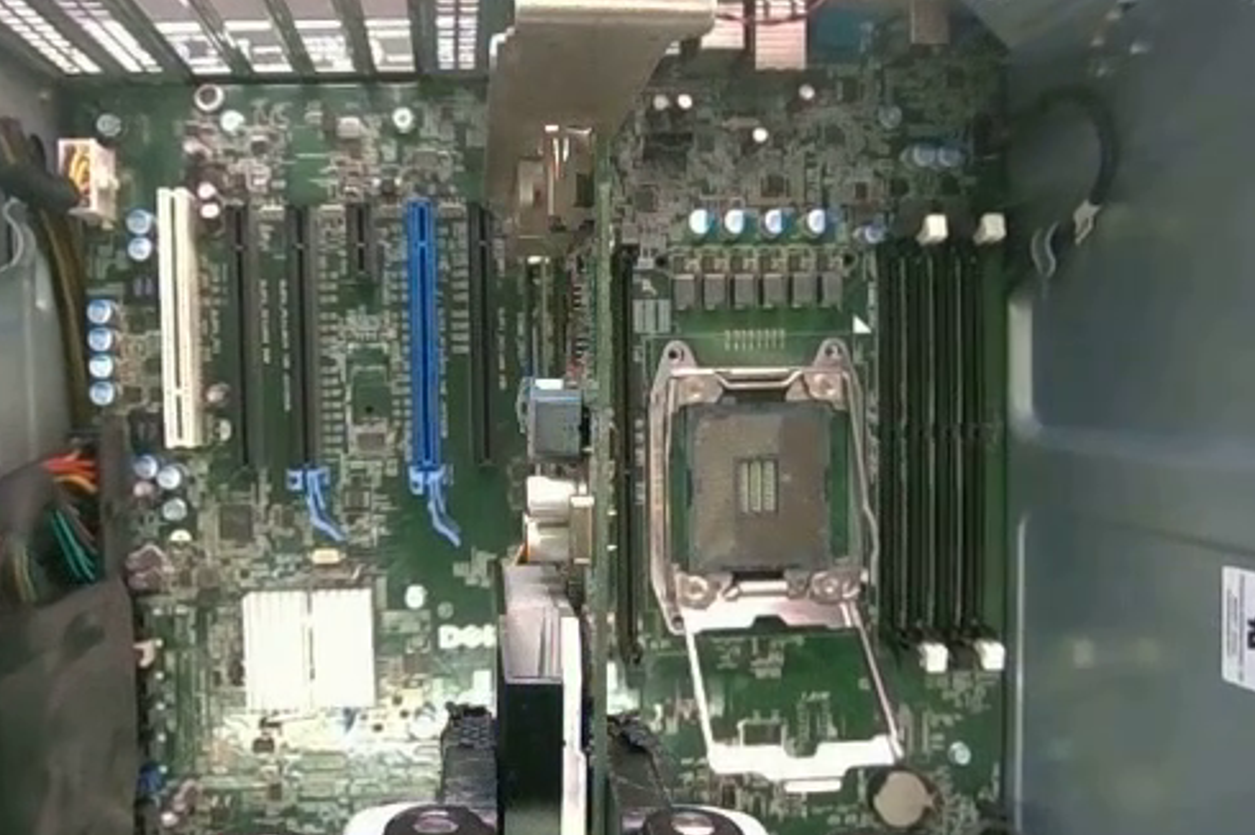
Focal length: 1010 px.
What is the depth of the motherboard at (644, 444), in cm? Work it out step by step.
True span: about 30.4 cm
Edges: (133, 470), (1000, 427)
Span in pixels = sqrt((1000 - 133)^2 + (470 - 427)^2) = 868 px
Distance = focal length * true span / span in pixels = 1010 * 30.4 / 868 = 35.4 cm
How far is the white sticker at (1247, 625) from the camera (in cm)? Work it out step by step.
True span: about 2.9 cm
Edges: (1247, 572), (1247, 687)
Span in pixels = 687 - 572 = 115 px
Distance = focal length * true span / span in pixels = 1010 * 2.9 / 115 = 25.5 cm
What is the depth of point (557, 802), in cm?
12.9
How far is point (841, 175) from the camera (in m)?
0.353
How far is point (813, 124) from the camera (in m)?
0.352
